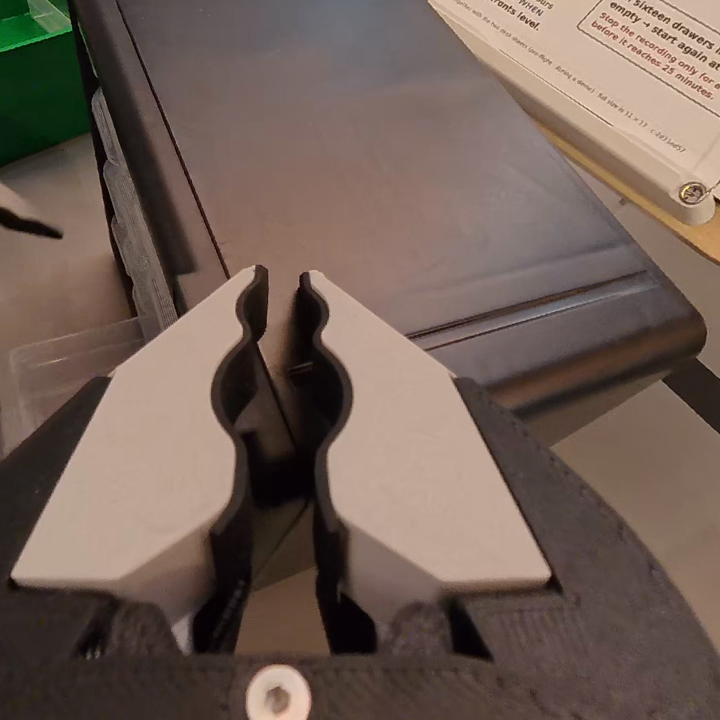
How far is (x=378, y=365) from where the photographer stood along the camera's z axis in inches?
3.90

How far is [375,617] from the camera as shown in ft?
0.253

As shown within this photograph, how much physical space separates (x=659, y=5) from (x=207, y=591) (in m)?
0.375

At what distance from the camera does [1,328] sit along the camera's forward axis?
337 mm

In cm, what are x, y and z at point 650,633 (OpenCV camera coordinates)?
(3.0, 2.9, 6.6)

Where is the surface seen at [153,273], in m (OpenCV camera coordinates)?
(-0.080, -0.033, 0.193)

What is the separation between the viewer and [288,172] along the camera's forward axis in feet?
0.578

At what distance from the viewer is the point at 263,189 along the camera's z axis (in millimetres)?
170

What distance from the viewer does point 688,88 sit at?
1.018 feet

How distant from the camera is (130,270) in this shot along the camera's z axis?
278 mm

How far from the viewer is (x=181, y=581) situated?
67mm

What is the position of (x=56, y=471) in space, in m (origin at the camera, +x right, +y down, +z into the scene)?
(-0.044, 0.016, 0.072)

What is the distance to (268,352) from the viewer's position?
14.0 cm
